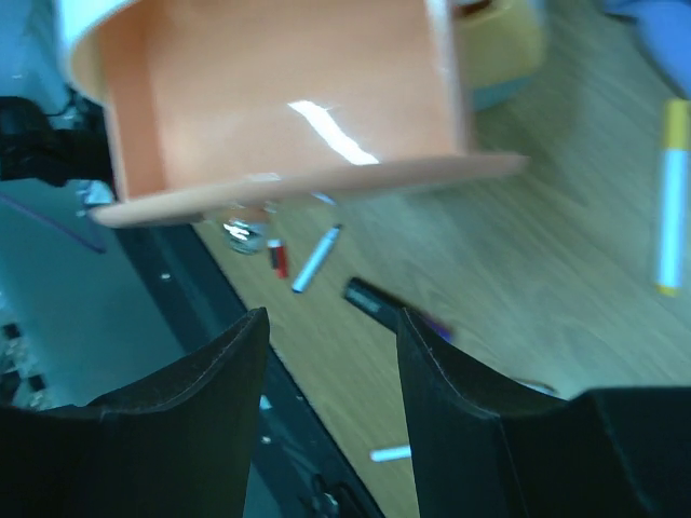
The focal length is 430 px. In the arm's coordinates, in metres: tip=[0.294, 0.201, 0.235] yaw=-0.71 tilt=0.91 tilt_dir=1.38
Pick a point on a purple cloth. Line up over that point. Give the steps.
Purple cloth: at (663, 21)
Spot straight below the gripper: (489, 256)
Gap right in the picture ≈ 0.102 m
Gap up in the picture ≈ 0.147 m
Picture right, in the arm's axes = (cos(yaw), sin(yaw)) = (cos(-0.71), sin(-0.71)) = (0.758, -0.652)
Picture up, in the arm's axes = (-sin(yaw), cos(yaw)) = (0.652, 0.758)
Move = gap right × picture right + gap up × picture up = 0.102 × (0.758, -0.652) + 0.147 × (0.652, 0.758) = (0.173, 0.045) m
New position = tip + move = (0.294, 0.201) + (0.173, 0.045) = (0.467, 0.246) m
Distance to move = √(0.173² + 0.045²) = 0.179 m
Lined up to begin with (within 0.02 m)? 0.179 ≥ 0.02, so no
